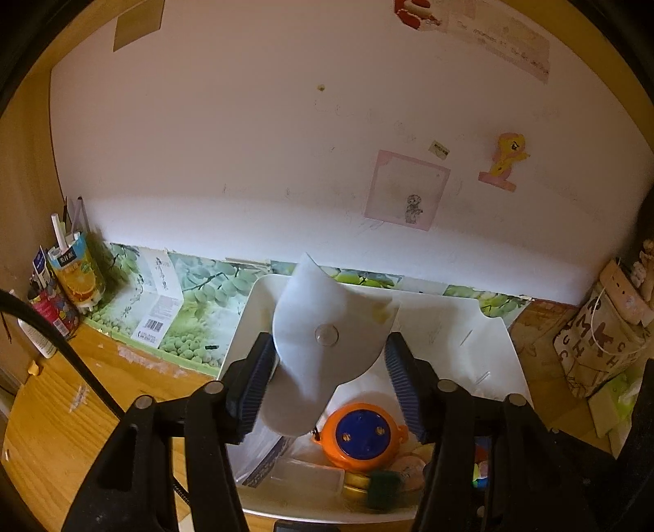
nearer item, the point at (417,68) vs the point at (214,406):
point at (214,406)
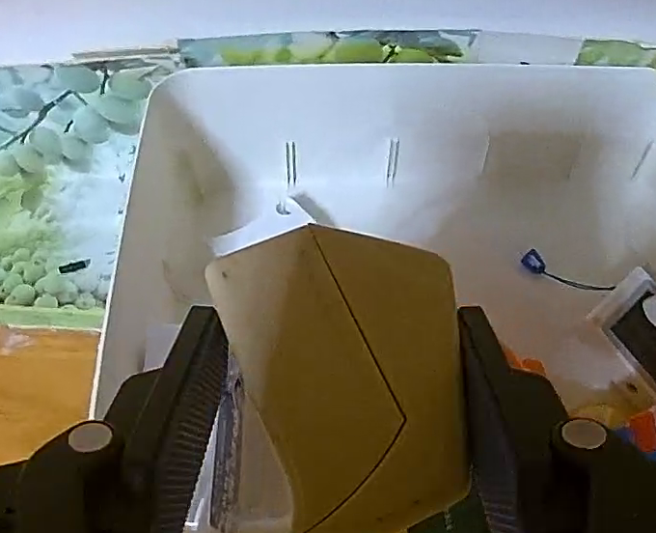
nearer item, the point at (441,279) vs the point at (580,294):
point at (441,279)
